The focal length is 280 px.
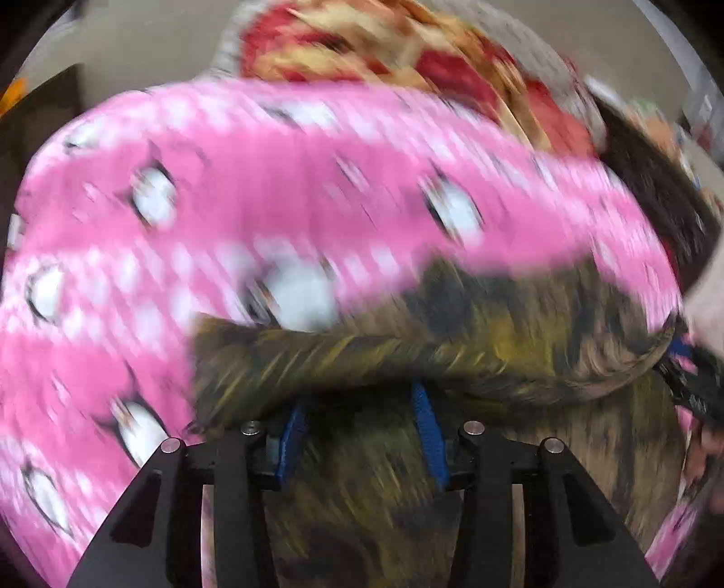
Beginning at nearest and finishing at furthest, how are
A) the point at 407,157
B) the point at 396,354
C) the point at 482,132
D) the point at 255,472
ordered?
1. the point at 255,472
2. the point at 396,354
3. the point at 407,157
4. the point at 482,132

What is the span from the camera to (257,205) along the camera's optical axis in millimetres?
131

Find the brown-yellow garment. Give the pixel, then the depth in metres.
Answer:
(453, 358), 0.106 metres

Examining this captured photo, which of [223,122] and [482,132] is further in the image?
[482,132]

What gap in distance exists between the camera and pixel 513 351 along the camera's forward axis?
0.136 m

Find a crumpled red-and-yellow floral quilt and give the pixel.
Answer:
[407, 50]

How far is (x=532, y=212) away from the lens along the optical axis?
171 millimetres

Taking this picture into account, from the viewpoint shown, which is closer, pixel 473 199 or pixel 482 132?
pixel 473 199

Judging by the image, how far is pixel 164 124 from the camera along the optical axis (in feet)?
0.383

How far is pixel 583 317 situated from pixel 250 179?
224 mm

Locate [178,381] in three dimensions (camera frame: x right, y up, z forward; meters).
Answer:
(-0.089, -0.038, 0.110)

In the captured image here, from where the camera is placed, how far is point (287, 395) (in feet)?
0.305

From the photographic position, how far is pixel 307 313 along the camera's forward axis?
138mm

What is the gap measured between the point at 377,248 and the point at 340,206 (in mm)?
31

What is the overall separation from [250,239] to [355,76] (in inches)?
9.94

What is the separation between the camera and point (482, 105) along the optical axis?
1.521 ft

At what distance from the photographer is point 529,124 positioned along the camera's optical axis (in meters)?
0.528

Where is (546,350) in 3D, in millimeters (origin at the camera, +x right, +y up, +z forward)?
(111, -28, 139)

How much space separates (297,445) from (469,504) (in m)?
0.057
